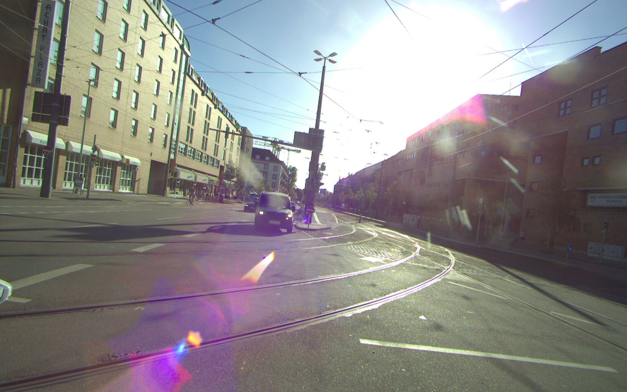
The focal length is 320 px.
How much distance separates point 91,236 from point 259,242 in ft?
14.9

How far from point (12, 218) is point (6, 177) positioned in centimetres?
1599

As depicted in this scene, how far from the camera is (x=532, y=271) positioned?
12.4 m

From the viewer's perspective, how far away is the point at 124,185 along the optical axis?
114ft

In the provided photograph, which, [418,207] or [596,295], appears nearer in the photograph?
[596,295]

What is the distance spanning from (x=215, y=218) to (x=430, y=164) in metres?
57.9

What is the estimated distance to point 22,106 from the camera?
21.2 meters

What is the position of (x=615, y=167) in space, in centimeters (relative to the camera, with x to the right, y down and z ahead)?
(2854, -340, 3062)

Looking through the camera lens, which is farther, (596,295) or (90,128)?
(90,128)

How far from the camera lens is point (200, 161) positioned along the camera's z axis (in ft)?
191

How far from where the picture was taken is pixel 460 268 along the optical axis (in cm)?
1081

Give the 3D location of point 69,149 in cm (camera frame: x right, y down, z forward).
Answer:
(-1961, -426, 2571)

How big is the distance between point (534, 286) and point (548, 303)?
221 centimetres

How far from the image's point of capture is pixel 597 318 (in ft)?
20.8

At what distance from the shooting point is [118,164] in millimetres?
32785

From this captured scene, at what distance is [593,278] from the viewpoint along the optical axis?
12.6 metres

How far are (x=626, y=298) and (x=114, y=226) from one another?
15.5 meters

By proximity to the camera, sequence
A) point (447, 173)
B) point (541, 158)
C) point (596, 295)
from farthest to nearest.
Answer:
point (447, 173)
point (541, 158)
point (596, 295)

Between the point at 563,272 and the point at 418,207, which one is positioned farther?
the point at 418,207

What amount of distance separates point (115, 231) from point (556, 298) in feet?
39.2

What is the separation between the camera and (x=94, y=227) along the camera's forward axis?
9.66 m

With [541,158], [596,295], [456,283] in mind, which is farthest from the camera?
[541,158]

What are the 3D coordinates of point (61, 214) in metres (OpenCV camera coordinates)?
(-9.60, 0.35, 12.22)
